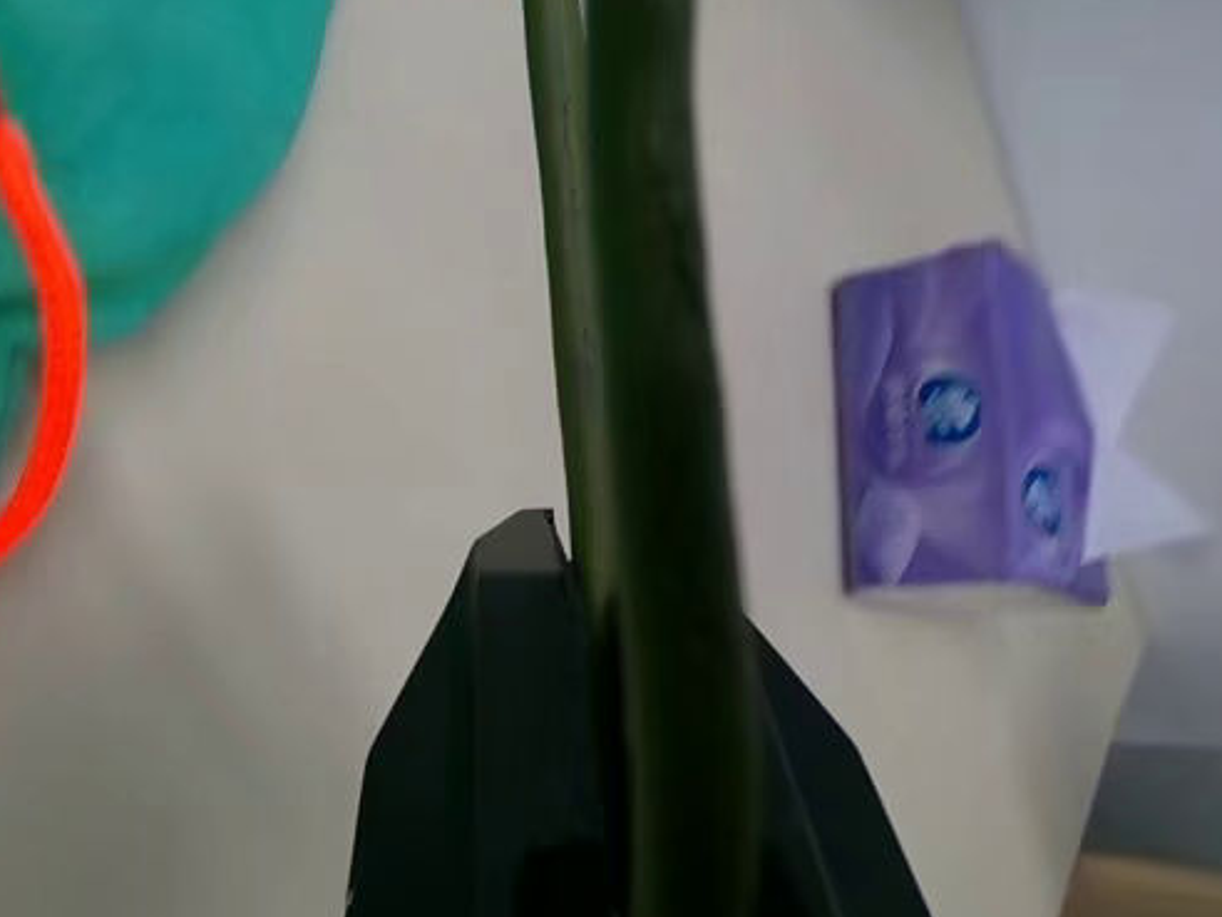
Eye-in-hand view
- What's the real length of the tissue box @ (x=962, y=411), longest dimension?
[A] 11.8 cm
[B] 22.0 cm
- A
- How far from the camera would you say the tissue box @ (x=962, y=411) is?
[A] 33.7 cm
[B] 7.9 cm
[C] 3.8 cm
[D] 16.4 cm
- A
